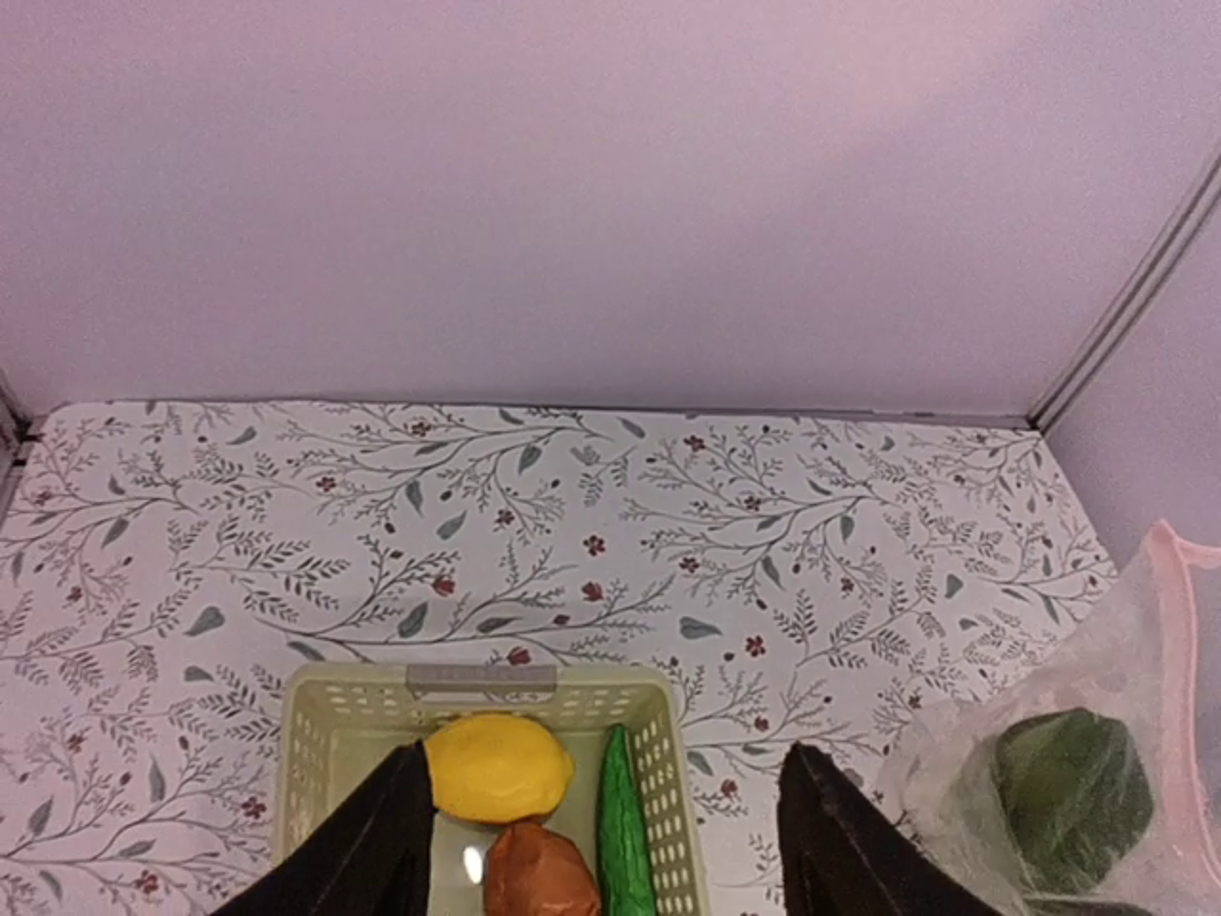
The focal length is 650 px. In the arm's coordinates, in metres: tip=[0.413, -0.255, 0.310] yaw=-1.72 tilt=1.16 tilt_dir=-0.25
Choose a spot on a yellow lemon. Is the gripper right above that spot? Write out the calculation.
Yellow lemon: pixel (502, 771)
Going straight down, the gripper lands at: (503, 867)
Error right in the image ≈ -0.003 m
Error up in the image ≈ 0.052 m
Image right, in the arm's axes = (cos(yaw), sin(yaw)) = (cos(-1.72), sin(-1.72)) = (-0.149, -0.989)
Image up, in the arm's axes = (-sin(yaw), cos(yaw)) = (0.989, -0.149)
Move = error right * image right + error up * image up = -0.003 * (-0.149, -0.989) + 0.052 * (0.989, -0.149) = (0.052, -0.005) m
Target = tip + move = (0.413, -0.255) + (0.052, -0.005) = (0.465, -0.260) m
Length of the move = sqrt(0.052^2 + (-0.005)^2) = 0.052 m
Lined up (within 0.02 m)? 0.052 >= 0.02, so no
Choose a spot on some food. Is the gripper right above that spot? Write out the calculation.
Food: pixel (540, 876)
Going straight down, the gripper lands at: (503, 867)
Error right in the image ≈ 0.019 m
Error up in the image ≈ -0.005 m
Image right, in the arm's axes = (cos(yaw), sin(yaw)) = (cos(-1.72), sin(-1.72)) = (-0.149, -0.989)
Image up, in the arm's axes = (-sin(yaw), cos(yaw)) = (0.989, -0.149)
Move = error right * image right + error up * image up = 0.019 * (-0.149, -0.989) + (-0.005) * (0.989, -0.149) = (-0.008, -0.018) m
Target = tip + move = (0.413, -0.255) + (-0.008, -0.018) = (0.405, -0.273) m
Length of the move = sqrt((-0.008)^2 + (-0.018)^2) = 0.01970 m
Lined up (within 0.02 m)? 0.01970 < 0.02, so yes
